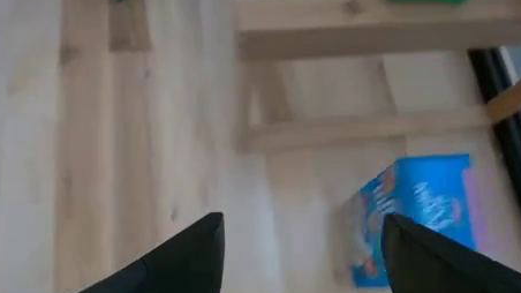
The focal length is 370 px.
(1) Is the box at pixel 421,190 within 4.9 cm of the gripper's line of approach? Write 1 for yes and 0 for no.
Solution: 0
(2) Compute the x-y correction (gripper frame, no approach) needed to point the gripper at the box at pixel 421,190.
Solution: Move the gripper 7.3 cm right and 2.9 cm down.
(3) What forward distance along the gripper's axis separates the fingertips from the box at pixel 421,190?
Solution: 9.3 cm from the fingertips.
